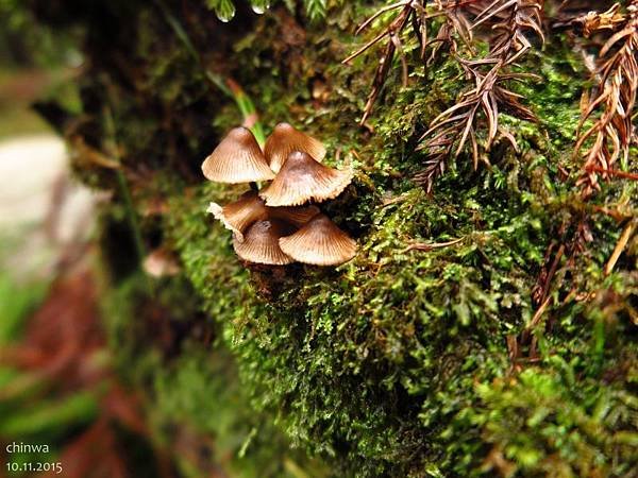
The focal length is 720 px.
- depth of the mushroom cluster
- about 12.0 centimeters
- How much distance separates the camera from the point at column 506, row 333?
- about 11.2 centimeters
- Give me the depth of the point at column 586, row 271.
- about 11.2 centimeters
